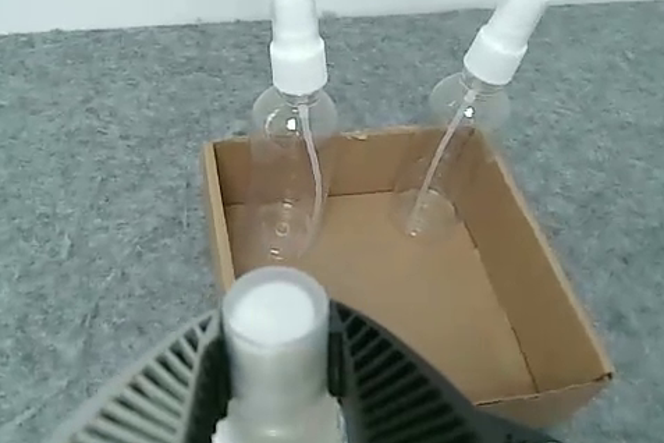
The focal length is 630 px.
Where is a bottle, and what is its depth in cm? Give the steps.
Position in the image: (467, 100)
Edges: (431, 91), (502, 124)
Span in the image = √((502 − 431)² + (124 − 91)²) = 78 px
Physical span ≈ 3.9 cm
Depth = focal length × physical span ÷ span in the image = 630 × 3.9 ÷ 78 = 31.5 cm
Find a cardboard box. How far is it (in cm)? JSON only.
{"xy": [482, 301], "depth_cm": 33.9}
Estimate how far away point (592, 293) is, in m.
0.354
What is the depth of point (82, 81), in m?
0.407
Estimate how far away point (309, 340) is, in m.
0.119
